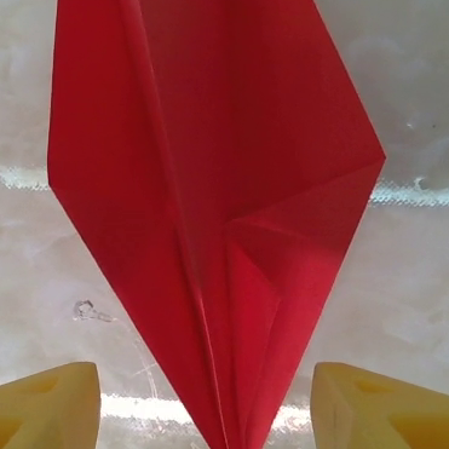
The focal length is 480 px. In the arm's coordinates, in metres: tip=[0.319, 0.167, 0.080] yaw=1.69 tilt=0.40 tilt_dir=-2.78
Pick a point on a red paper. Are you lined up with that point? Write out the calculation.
Red paper: pixel (150, 145)
Spot straight below the gripper: (217, 330)
Error right in the picture ≈ -0.017 m
Error up in the picture ≈ 0.048 m
Picture right, in the arm's axes = (cos(yaw), sin(yaw)) = (cos(1.69), sin(1.69)) = (-0.119, 0.993)
Picture up, in the arm's axes = (-sin(yaw), cos(yaw)) = (-0.993, -0.119)
Move = error right · picture right + error up · picture up = -0.017 · (-0.119, 0.993) + 0.048 · (-0.993, -0.119) = (-0.046, -0.023) m
New position = tip + move = (0.319, 0.167) + (-0.046, -0.023) = (0.273, 0.144) m
Length of the move = √((-0.046)² + (-0.023)²) = 0.051 m
Lined up (within 0.02 m)? 0.051 ≥ 0.02, so no
